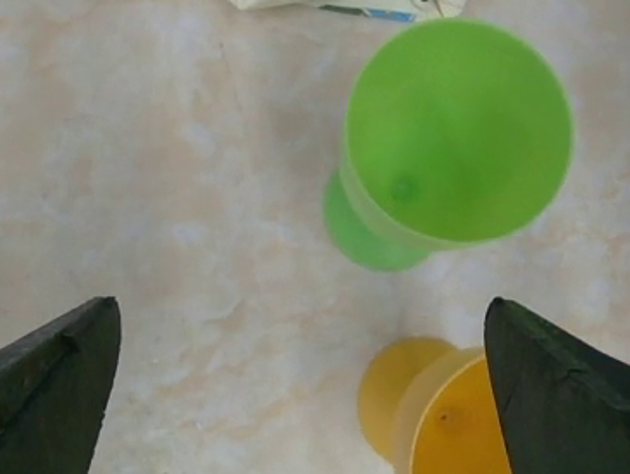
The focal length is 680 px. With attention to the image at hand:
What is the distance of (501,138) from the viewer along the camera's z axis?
0.892 ft

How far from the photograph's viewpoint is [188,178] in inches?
15.65

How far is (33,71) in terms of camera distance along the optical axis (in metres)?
0.400

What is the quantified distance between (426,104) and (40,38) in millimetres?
249

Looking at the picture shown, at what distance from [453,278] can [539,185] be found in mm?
159

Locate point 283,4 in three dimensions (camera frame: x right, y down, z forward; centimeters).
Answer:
(-1.8, -13.3, 38.2)

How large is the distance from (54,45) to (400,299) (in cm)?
25.7

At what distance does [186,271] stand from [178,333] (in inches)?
1.40

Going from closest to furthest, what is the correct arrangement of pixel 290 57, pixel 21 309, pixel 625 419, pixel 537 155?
pixel 625 419
pixel 537 155
pixel 21 309
pixel 290 57

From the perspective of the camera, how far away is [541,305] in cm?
39.9

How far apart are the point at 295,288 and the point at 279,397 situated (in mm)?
62

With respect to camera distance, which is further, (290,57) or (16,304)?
(290,57)

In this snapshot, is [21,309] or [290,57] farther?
[290,57]

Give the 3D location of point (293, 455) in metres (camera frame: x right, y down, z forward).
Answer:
(-0.012, 0.122, 0.382)

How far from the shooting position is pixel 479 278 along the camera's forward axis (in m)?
0.399

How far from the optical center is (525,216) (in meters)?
0.240

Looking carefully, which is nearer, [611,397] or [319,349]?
[611,397]

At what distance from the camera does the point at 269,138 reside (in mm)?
403

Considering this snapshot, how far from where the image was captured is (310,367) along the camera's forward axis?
0.388 metres

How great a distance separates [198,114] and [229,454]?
0.197m

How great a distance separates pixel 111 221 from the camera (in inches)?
15.44

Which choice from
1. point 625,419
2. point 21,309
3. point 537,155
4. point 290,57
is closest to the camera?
point 625,419

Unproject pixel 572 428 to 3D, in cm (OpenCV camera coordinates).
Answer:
(3.8, 2.8, 10.0)
